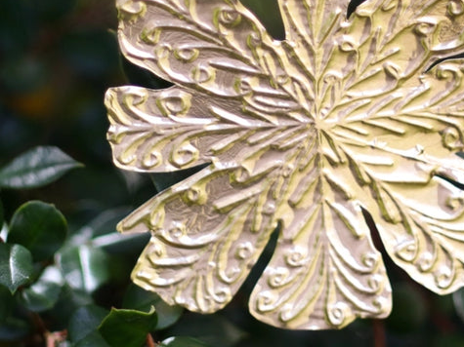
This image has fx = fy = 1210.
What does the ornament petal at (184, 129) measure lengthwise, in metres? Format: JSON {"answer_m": 0.036}
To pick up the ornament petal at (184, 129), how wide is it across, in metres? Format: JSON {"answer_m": 0.015}
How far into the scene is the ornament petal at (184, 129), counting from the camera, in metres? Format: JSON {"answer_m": 0.234}
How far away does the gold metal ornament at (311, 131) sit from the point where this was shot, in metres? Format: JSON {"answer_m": 0.237}
